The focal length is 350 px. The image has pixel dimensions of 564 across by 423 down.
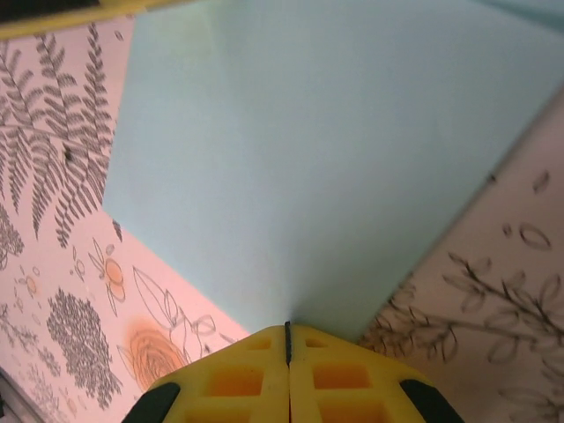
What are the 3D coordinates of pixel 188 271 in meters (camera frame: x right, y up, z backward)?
(-0.031, -0.019, -0.110)

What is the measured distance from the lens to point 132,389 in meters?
0.15

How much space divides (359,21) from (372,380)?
0.07 metres

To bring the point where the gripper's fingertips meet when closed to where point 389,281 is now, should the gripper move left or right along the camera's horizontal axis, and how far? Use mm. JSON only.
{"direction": "right", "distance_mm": 22}

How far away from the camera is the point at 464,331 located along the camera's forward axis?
70mm

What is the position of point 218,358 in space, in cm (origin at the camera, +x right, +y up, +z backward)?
(-1.4, -3.1, -7.2)

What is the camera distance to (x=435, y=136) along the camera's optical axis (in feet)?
0.21

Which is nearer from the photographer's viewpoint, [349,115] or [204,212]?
[349,115]

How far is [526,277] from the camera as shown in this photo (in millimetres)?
62

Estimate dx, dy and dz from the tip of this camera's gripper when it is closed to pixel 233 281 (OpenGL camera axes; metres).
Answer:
(-0.016, 0.015, -0.008)

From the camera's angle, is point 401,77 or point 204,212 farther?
point 204,212

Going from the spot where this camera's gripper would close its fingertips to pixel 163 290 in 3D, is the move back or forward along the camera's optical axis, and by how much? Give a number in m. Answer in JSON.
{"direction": "forward", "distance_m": 0.026}

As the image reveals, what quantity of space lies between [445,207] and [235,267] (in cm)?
5.8

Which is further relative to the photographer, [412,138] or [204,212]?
[204,212]

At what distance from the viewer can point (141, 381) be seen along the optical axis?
0.14 metres

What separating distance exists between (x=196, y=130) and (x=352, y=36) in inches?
1.86

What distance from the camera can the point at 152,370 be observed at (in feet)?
0.45

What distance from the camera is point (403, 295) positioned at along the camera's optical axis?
75mm

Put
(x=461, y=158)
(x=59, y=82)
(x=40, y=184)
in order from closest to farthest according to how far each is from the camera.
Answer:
(x=461, y=158) < (x=59, y=82) < (x=40, y=184)

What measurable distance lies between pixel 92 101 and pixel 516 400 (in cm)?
14.2

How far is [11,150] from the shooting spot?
0.15 meters

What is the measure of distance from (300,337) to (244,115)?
0.182 feet

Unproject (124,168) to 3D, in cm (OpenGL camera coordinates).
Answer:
(-5.3, 1.4, -11.4)

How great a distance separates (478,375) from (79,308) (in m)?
0.16

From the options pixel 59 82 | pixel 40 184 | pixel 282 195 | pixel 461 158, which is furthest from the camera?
pixel 40 184

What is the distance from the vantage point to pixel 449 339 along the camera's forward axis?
0.07 metres

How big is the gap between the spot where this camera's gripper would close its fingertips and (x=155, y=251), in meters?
0.06
